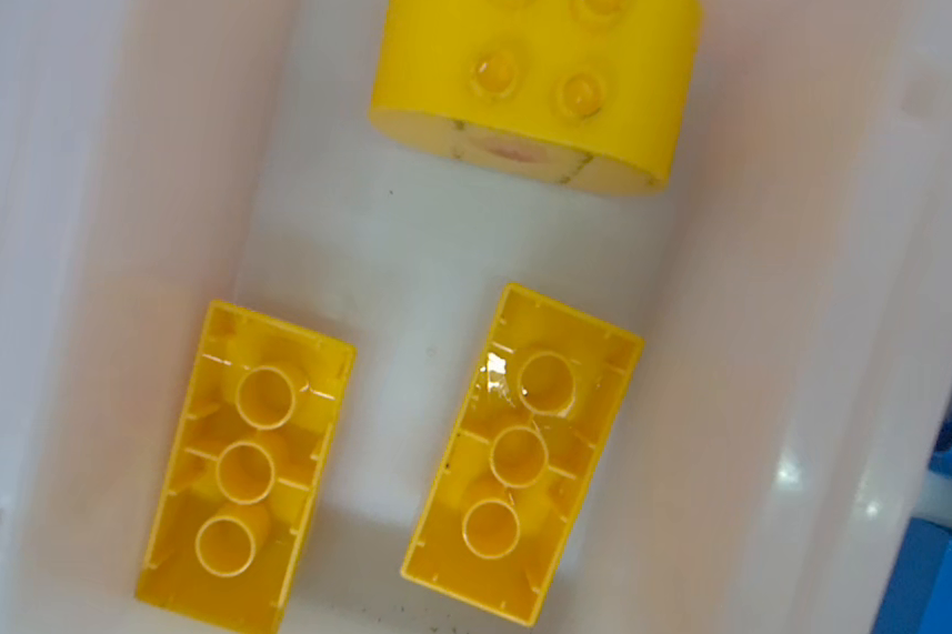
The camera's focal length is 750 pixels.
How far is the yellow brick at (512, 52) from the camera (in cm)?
14.3
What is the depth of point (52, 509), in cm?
11.3
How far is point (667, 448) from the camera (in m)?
0.150
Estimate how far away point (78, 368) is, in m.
0.109
